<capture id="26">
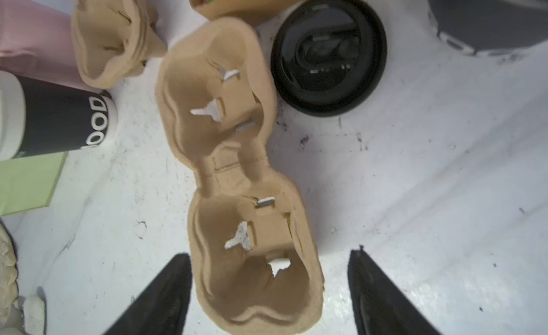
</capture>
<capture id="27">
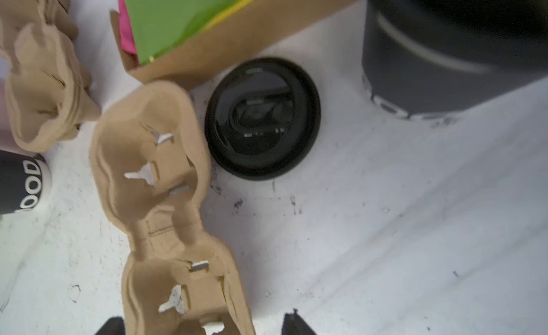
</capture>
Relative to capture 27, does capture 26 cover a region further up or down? Down.
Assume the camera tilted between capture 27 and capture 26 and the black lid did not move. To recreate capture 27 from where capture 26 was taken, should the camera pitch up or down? Up.
